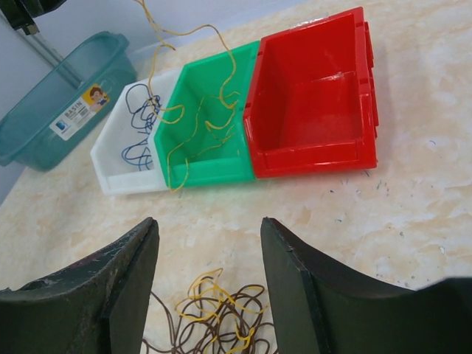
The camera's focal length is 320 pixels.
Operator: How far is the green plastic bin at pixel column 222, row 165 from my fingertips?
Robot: 8.5 inches.
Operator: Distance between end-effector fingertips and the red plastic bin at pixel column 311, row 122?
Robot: 11.1 inches.
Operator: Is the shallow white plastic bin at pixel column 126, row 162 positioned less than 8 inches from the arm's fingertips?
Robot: No.
